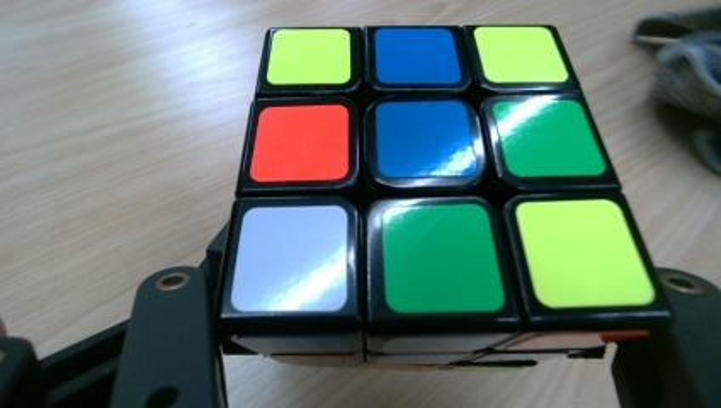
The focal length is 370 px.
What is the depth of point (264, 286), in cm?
6.0
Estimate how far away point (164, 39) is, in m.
0.218
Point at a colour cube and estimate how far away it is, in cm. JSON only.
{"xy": [434, 242], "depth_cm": 6.2}
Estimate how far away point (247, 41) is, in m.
0.223
